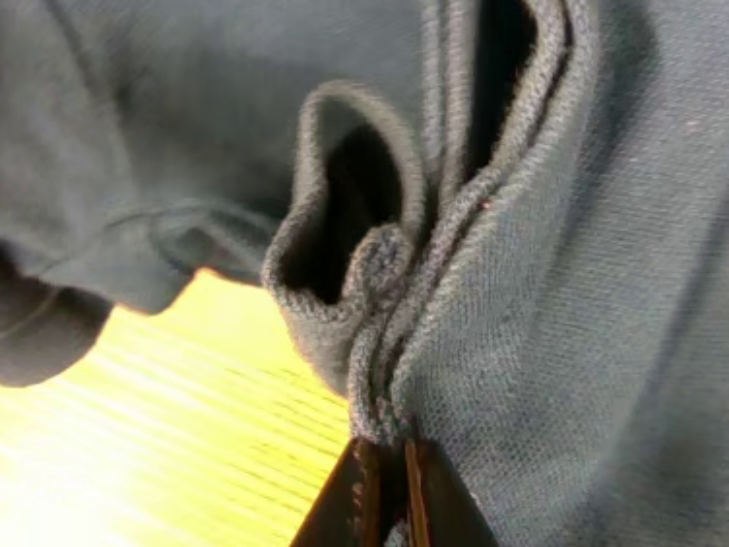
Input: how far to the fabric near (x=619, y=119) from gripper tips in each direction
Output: 4.5 cm to the right, 3.9 cm up, 5.8 cm forward
